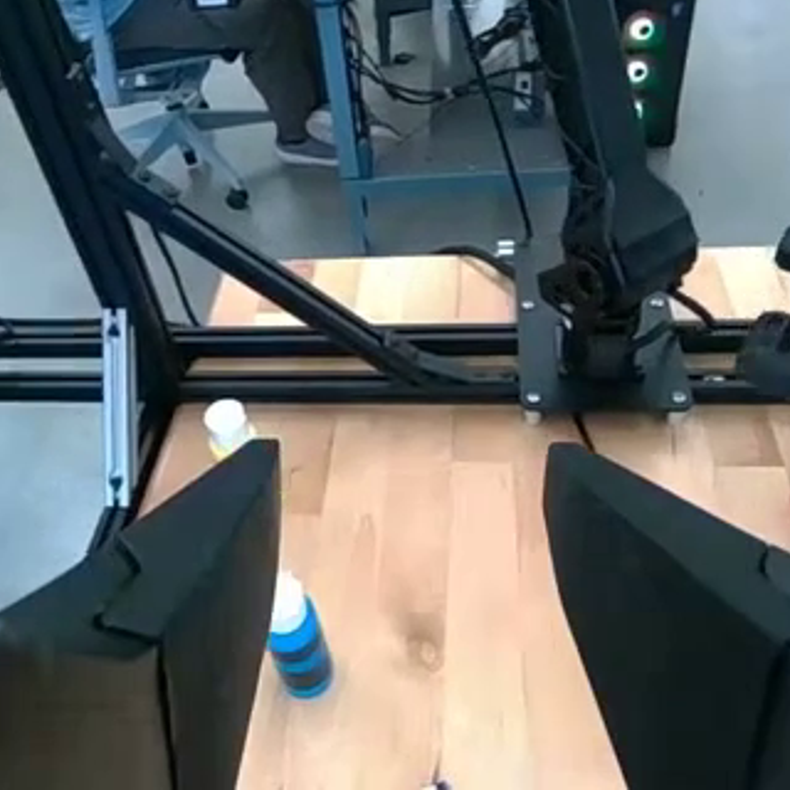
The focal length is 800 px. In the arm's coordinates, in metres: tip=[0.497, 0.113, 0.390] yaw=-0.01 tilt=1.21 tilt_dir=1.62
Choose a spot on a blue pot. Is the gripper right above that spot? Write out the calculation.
Blue pot: pixel (297, 645)
Spot straight below the gripper: below the picture
Error right in the picture ≈ -0.091 m
Error up in the picture ≈ 0.152 m
Picture right, in the arm's axes = (cos(yaw), sin(yaw)) = (cos(-0.01), sin(-0.01)) = (1.000, -0.010)
Picture up, in the arm's axes = (-sin(yaw), cos(yaw)) = (0.010, 1.000)
Move = error right × picture right + error up × picture up = -0.091 × (1.000, -0.010) + 0.152 × (0.010, 1.000) = (-0.089, 0.153) m
Goal = tip + move = (0.497, 0.113) + (-0.089, 0.153) = (0.408, 0.266) m
Distance to move = √((-0.089)² + 0.153²) = 0.177 m
Lined up (within 0.02 m)? 0.177 ≥ 0.02, so no
